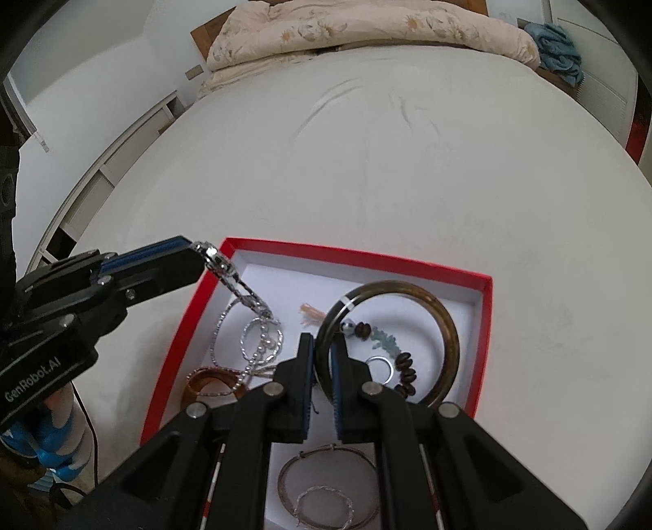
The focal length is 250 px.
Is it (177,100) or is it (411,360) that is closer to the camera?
(411,360)

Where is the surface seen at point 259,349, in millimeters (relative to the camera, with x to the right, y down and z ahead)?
(-47, 56, 176)

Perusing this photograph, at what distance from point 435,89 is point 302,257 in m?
0.439

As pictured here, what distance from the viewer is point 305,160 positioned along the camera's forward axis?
296mm

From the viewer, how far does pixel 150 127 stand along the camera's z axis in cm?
123.9

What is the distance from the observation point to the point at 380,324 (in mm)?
159

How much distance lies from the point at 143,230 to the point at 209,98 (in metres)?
0.974

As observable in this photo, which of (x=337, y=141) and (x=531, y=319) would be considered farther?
(x=337, y=141)

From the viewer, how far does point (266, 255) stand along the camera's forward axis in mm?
196

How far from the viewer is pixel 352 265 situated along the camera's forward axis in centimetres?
16.4

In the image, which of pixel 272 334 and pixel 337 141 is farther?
pixel 337 141

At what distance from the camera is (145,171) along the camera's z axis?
0.566 m

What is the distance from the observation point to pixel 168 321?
0.722 ft

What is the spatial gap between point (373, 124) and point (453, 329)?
1.011 ft

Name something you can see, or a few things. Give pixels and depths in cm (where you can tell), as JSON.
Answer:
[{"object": "beaded bracelet", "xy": [403, 363]}, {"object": "red-rimmed box", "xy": [358, 255], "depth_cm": 15.4}, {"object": "silver ring", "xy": [380, 367]}, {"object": "dark brown bangle", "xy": [443, 322]}]

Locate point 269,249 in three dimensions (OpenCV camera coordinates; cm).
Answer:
(-4.1, -1.8, 18.8)

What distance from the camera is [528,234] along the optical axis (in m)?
0.161

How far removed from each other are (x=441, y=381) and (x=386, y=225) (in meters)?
0.137
